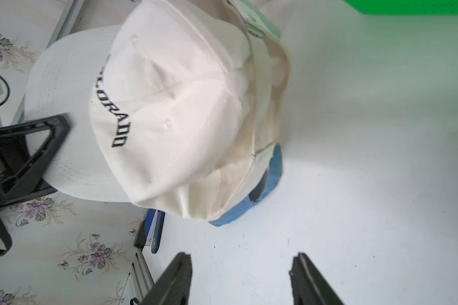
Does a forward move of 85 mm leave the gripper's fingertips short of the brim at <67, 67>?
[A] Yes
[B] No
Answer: A
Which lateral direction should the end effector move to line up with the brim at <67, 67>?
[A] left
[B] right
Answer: A
